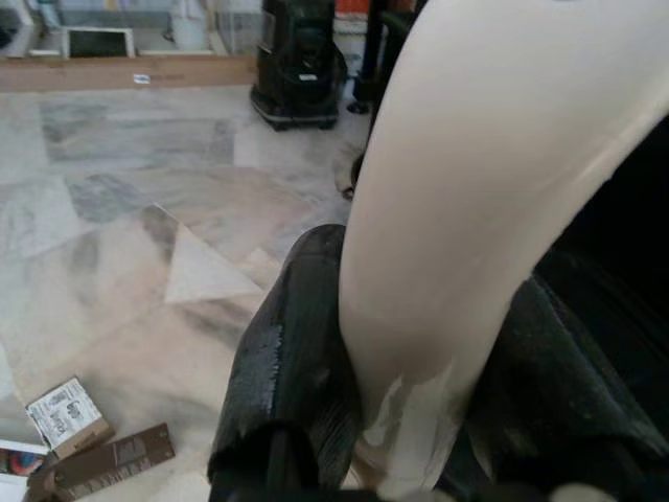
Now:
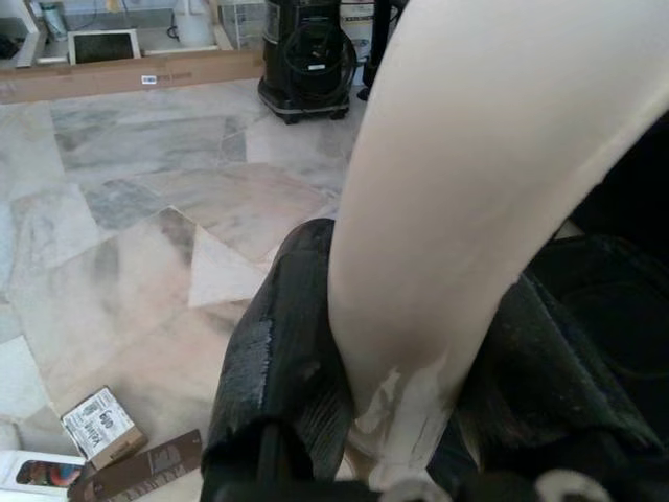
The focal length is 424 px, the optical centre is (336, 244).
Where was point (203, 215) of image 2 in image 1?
[186, 214]
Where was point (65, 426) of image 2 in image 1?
[30, 414]
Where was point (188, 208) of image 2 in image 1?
[172, 206]
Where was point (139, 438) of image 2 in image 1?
[105, 430]
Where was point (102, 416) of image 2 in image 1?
[69, 406]
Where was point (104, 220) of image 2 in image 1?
[85, 213]
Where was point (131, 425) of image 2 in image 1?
[98, 416]
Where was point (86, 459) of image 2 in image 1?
[49, 448]
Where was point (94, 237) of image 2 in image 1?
[74, 230]
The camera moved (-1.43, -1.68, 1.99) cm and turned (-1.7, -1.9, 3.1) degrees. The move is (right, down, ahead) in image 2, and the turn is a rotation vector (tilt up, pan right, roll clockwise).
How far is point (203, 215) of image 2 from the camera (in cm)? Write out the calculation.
Match in image 1: (186, 214)
Lens distortion: small
Without the rotation = (186, 214) rotated by (1.7, 1.9, -3.1) degrees = (200, 209)
Parallax in y = 209 - 215 = -6 px, too small to triangulate
Depth ≈ 112.8 cm
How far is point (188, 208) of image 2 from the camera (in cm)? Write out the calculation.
Match in image 1: (172, 206)
Lens distortion: small
Without the rotation = (172, 206) rotated by (1.7, 1.9, -3.1) degrees = (185, 202)
Parallax in y = 202 - 208 = -6 px, too small to triangulate
Depth ≈ 114.4 cm
